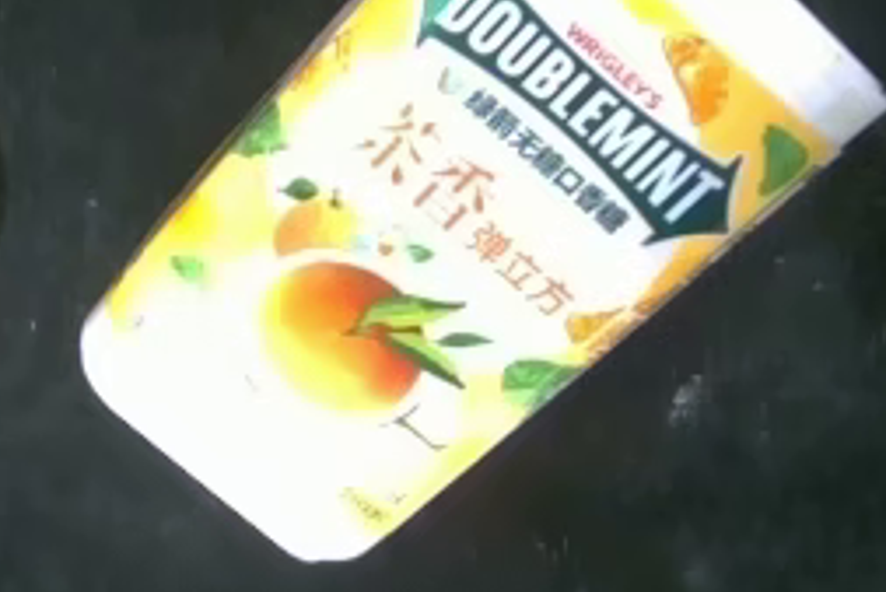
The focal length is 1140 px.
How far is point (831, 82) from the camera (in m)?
0.100
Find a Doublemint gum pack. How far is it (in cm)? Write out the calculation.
Pixel: (464, 211)
Edge pixels: (305, 59), (606, 352)
Span in the image = √((606 − 305)² + (352 − 59)²) = 420 px
True span ≈ 4.1 cm
Distance from the camera = focal length × true span ÷ span in the image = 1140 × 4.1 ÷ 420 = 11.1 cm
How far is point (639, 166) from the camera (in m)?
0.104
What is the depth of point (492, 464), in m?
0.166
